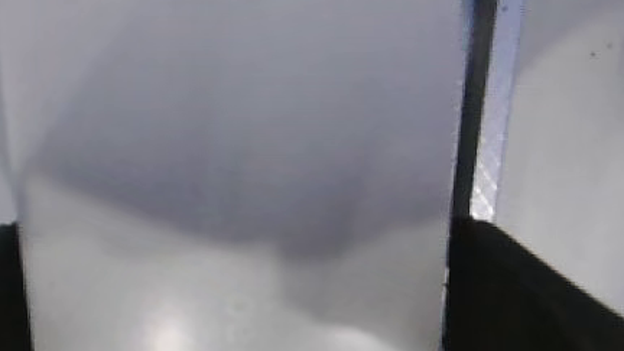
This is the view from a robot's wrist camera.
[request] Please give the three-axis offset from the jaws to the eraser at [231, 116].
[reply] Head 0.001m left, 0.032m up and 0.008m back.
